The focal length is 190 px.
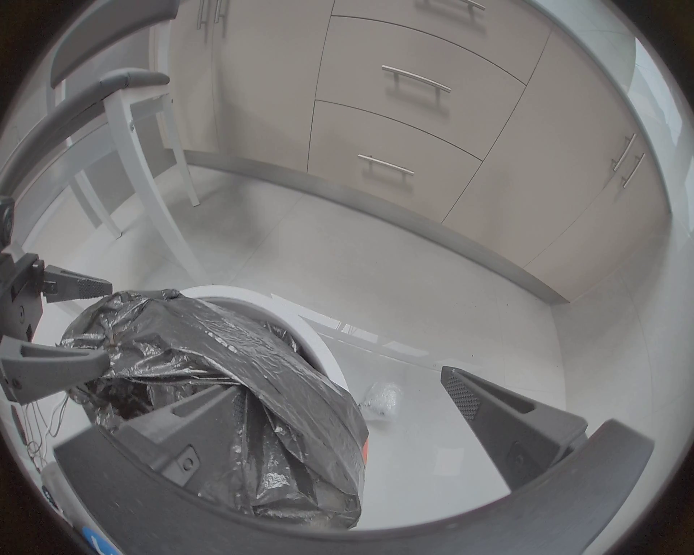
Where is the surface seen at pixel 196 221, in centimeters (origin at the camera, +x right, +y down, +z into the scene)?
(-49.3, -18.1, 49.5)

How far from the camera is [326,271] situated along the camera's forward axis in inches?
19.33

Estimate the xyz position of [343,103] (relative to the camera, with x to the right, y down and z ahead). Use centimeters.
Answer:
(-0.9, -42.6, 35.9)

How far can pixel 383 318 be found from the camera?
17.69 inches

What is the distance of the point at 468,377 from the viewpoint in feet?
0.235

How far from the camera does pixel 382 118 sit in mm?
365

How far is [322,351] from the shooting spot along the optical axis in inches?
5.71

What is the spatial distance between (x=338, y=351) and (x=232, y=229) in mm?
465

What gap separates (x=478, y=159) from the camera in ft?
1.182

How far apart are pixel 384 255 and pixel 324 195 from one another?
32.7 cm

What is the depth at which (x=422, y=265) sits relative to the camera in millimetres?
581

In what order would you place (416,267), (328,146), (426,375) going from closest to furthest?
(426,375), (328,146), (416,267)

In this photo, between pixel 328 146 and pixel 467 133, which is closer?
pixel 467 133

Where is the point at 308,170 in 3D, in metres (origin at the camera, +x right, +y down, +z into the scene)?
(-0.123, -0.336, 0.536)

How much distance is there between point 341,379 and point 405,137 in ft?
1.689

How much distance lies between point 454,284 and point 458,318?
0.414 feet

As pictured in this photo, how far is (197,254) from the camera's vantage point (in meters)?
0.433

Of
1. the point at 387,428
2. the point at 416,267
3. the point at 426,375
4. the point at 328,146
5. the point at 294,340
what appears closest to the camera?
the point at 294,340

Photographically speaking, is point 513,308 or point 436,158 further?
point 513,308

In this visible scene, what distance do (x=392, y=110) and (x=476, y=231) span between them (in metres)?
0.422

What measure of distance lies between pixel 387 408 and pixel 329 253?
1.323 feet

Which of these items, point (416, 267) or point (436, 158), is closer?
point (436, 158)

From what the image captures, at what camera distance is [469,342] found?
458 mm
